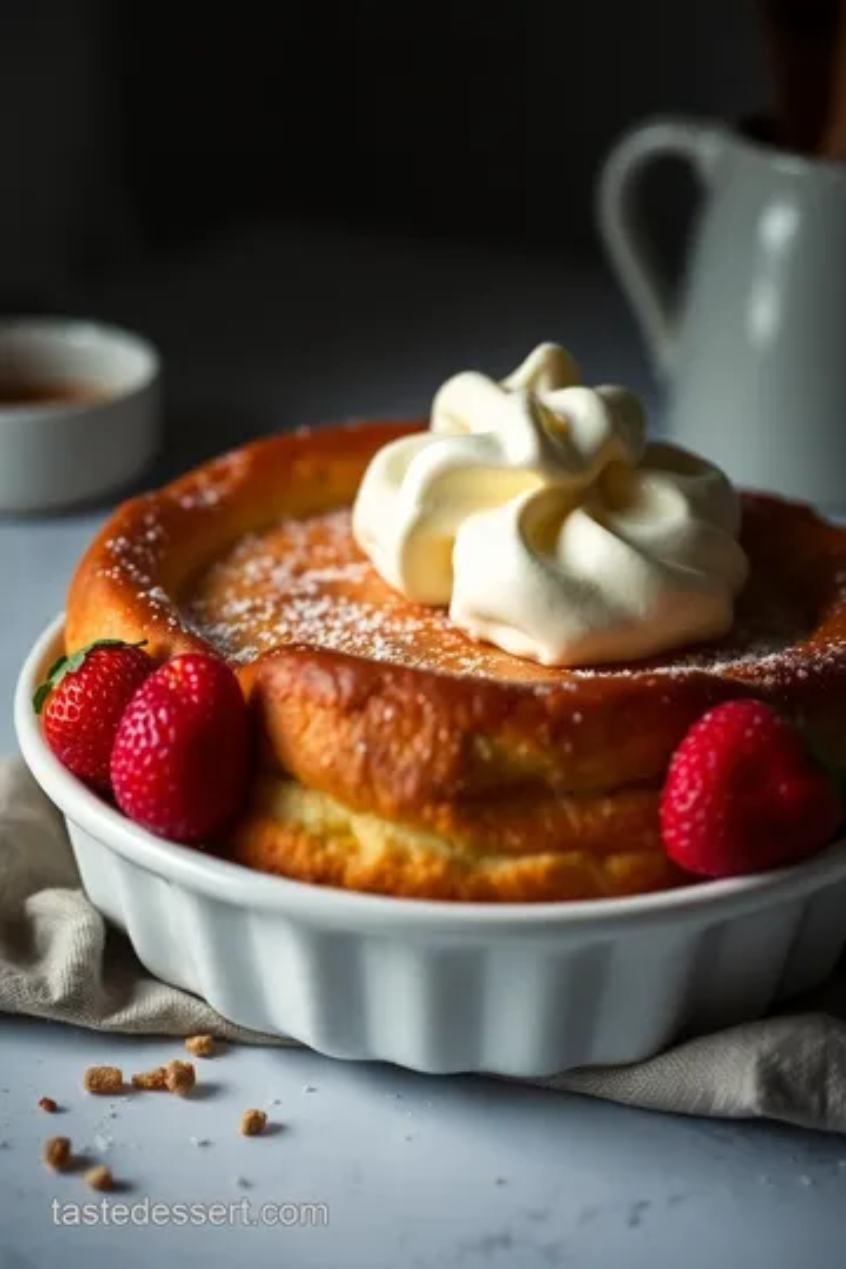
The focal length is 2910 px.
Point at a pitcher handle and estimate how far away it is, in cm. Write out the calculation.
Pixel: (633, 226)
Opposite edges: (659, 121), (659, 372)
Size in pixels = 372 - 121 = 251 px
Real size: about 7.8 cm
Distance = focal length * real size / size in pixels = 2910 * 7.8 / 251 = 90.4 cm
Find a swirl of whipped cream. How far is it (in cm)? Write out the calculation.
Pixel: (555, 522)
Opposite edges: (372, 461), (743, 579)
Size in pixels = sqrt((743 - 372)^2 + (579 - 461)^2) = 389 px
Real size: about 8.1 cm
Distance = focal length * real size / size in pixels = 2910 * 8.1 / 389 = 60.6 cm
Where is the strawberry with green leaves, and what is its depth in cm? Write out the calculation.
Pixel: (90, 703)
Opposite edges: (69, 769), (113, 640)
Size in pixels = sqrt((113 - 69)^2 + (769 - 640)^2) = 136 px
Real size: about 2.7 cm
Distance = focal length * real size / size in pixels = 2910 * 2.7 / 136 = 57.8 cm
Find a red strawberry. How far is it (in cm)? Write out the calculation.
Pixel: (184, 750)
Opposite edges: (170, 840), (198, 654)
Size in pixels = sqrt((198 - 170)^2 + (840 - 654)^2) = 188 px
Real size: about 3.5 cm
Distance = focal length * real size / size in pixels = 2910 * 3.5 / 188 = 54.2 cm
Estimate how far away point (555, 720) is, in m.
0.55
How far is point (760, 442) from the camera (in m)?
0.85
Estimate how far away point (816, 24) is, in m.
0.83
